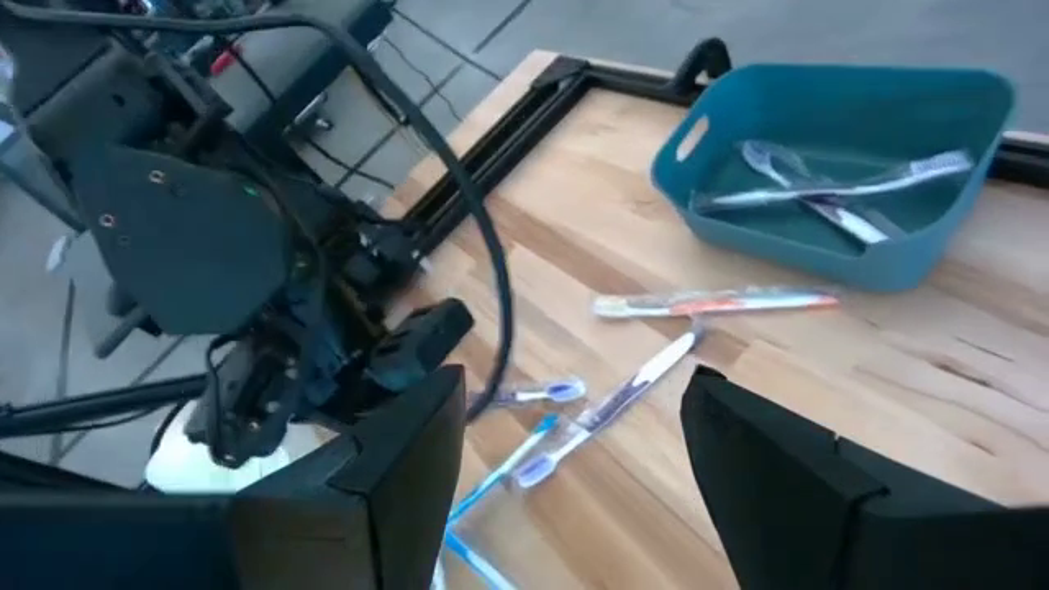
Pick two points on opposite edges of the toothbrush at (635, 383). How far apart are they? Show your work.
True span ≈ 18.7 cm
Edges: (520, 484), (702, 326)
Apparent span = √((702 − 520)² + (484 − 326)²) = 241 px
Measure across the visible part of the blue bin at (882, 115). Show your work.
True span ≈ 15.2 cm
Edges: (792, 266), (854, 67)
Apparent span = √((854 − 792)² + (266 − 67)²) = 208 px
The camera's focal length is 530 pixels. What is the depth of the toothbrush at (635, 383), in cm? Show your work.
Distance from the camera = focal length × true span / apparent span = 530 × 18.7 / 241 = 41.1 cm
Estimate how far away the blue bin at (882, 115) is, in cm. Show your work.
Distance from the camera = focal length × true span / apparent span = 530 × 15.2 / 208 = 38.7 cm
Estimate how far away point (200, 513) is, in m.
0.035
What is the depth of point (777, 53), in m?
1.773
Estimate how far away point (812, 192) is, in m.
0.411
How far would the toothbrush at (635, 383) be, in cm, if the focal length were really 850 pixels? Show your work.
Distance from the camera = focal length × true span / apparent span = 850 × 18.7 / 241 = 66.0 cm
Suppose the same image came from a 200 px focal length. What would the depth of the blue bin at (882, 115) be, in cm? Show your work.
Distance from the camera = focal length × true span / apparent span = 200 × 15.2 / 208 = 14.6 cm
